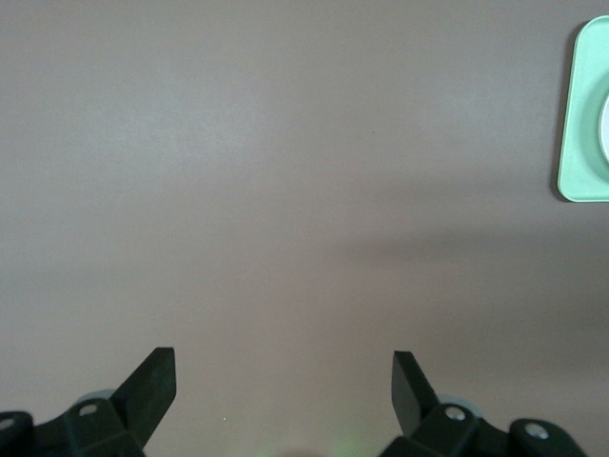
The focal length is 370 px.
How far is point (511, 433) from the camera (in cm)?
9.7
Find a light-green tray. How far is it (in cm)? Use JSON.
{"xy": [584, 166], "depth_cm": 57.2}
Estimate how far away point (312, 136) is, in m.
0.567
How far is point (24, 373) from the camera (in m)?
0.644
